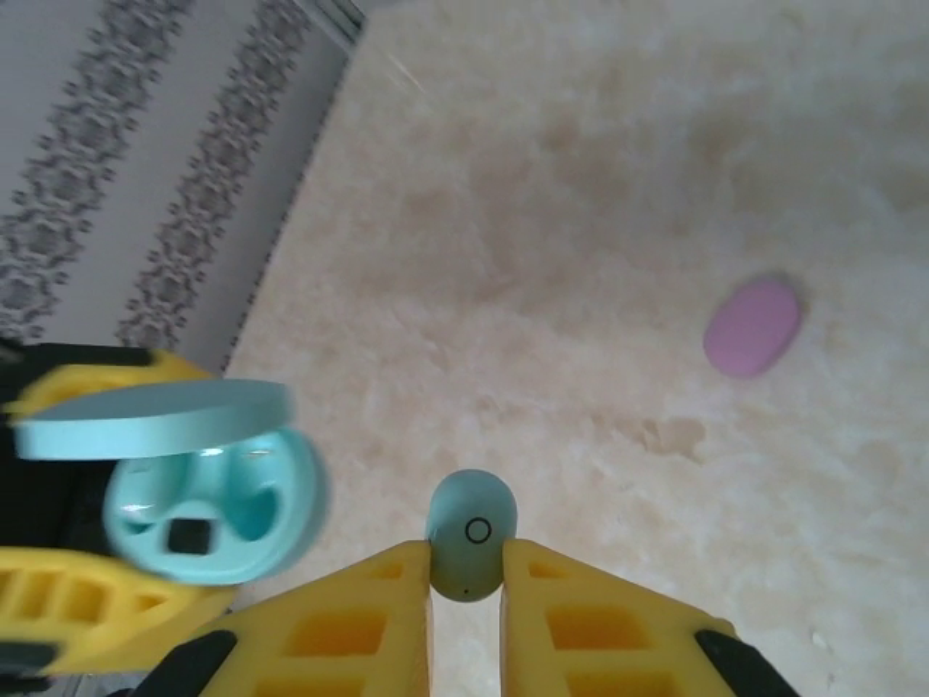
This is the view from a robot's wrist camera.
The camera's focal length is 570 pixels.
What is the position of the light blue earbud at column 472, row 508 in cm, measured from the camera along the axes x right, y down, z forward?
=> (0.1, 2.5, 9.1)
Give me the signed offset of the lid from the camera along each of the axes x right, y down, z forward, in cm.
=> (-6.1, 1.3, 11.3)
